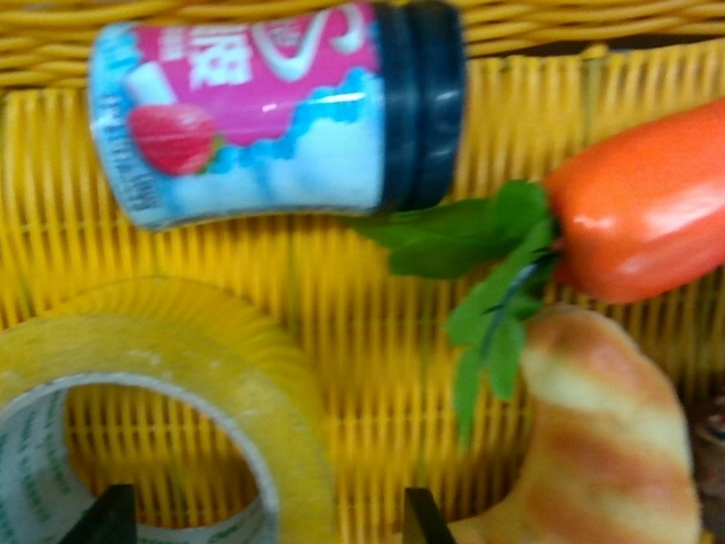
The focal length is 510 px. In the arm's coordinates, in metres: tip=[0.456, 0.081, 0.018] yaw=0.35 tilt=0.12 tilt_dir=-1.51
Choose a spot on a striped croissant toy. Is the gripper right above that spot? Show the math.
Striped croissant toy: pixel (595, 434)
Spot straight below the gripper: (273, 503)
Gap right in the image ≈ 0.094 m
Gap up in the image ≈ 0.030 m
Image right, in the arm's axes = (cos(yaw), sin(yaw)) = (cos(0.35), sin(0.35)) = (0.939, 0.343)
Image up, in the arm's axes = (-sin(yaw), cos(yaw)) = (-0.343, 0.939)
Move = gap right × image right + gap up × image up = 0.094 × (0.939, 0.343) + 0.030 × (-0.343, 0.939) = (0.078, 0.060) m
New position = tip + move = (0.456, 0.081) + (0.078, 0.060) = (0.534, 0.141) m
Length of the move = √(0.078² + 0.060²) = 0.098 m
Lined up (within 0.02 m)? 0.098 ≥ 0.02, so no
